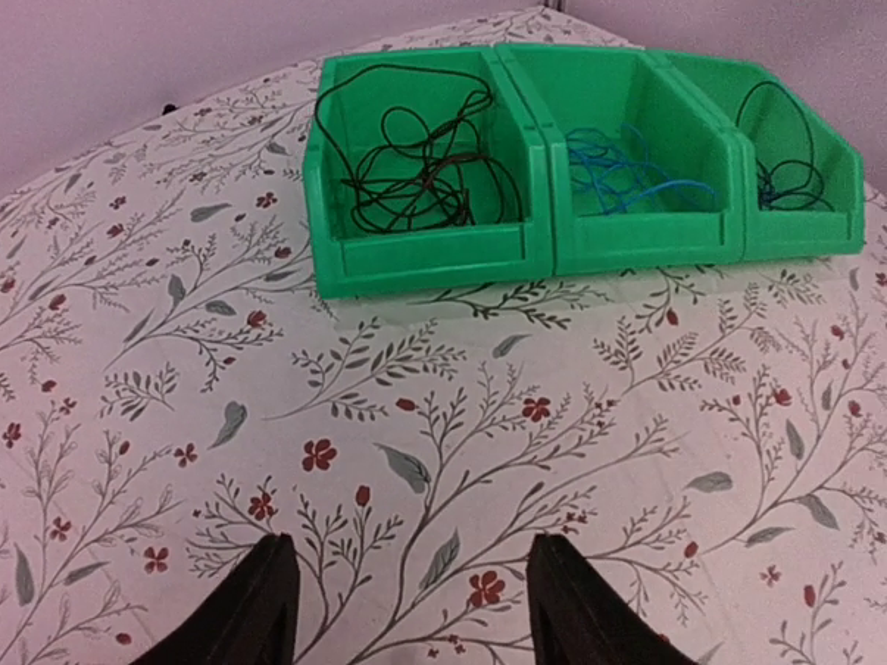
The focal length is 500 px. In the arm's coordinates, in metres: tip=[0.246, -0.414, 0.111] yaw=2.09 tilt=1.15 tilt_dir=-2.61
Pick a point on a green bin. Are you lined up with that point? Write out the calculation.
Green bin: pixel (431, 261)
Where the gripper would land, going straight down: (421, 609)
Gap right in the picture ≈ 0.007 m
Gap up in the picture ≈ 0.156 m
Picture right, in the arm's axes = (cos(yaw), sin(yaw)) = (cos(2.09), sin(2.09)) = (-0.496, 0.868)
Picture up, in the arm's axes = (-sin(yaw), cos(yaw)) = (-0.868, -0.496)
Move = gap right × picture right + gap up × picture up = 0.007 × (-0.496, 0.868) + 0.156 × (-0.868, -0.496) = (-0.139, -0.071) m
Target = tip + move = (0.246, -0.414) + (-0.139, -0.071) = (0.107, -0.485) m
Distance to move = √((-0.139)² + (-0.071)²) = 0.156 m
Lined up (within 0.02 m)? 0.156 ≥ 0.02, so no
